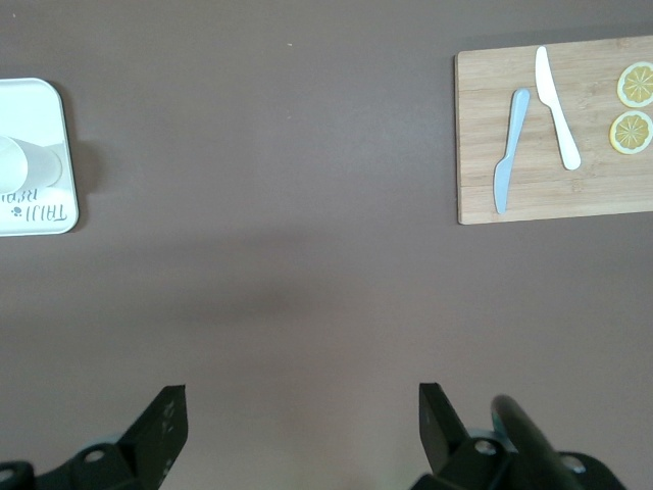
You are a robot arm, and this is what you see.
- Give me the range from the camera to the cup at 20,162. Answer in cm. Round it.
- 51 cm
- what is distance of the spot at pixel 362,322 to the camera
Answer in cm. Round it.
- 61 cm
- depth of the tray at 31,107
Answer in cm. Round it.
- 56 cm
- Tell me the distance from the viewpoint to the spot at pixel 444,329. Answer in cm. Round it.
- 61 cm
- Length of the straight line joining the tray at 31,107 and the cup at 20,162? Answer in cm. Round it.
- 11 cm
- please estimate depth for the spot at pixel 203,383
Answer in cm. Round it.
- 63 cm
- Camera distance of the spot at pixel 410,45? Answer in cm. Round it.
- 55 cm
